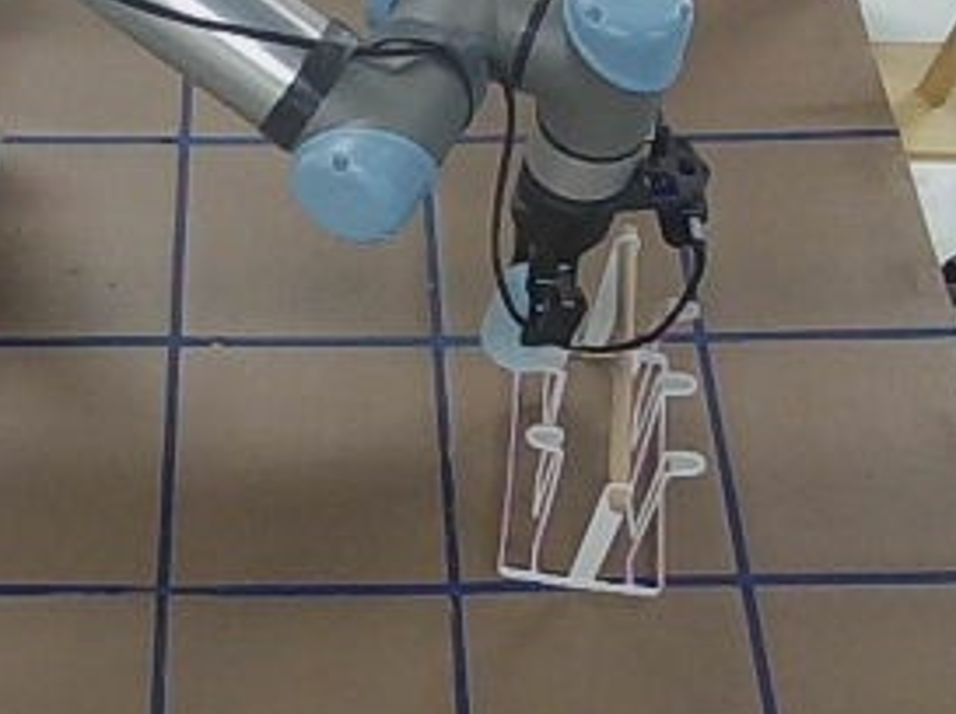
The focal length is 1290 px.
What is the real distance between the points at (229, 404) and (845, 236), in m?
0.608
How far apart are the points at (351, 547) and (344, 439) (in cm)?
10.4
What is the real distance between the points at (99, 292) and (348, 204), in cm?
51.2
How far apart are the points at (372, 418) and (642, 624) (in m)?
0.286
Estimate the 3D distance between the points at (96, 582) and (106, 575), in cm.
1.0
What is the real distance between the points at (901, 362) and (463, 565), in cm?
44.7
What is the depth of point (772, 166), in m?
1.275
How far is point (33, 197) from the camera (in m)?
1.261
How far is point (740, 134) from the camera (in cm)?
129.6
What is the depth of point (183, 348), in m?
1.176
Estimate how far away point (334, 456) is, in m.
1.119
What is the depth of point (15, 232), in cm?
124.3
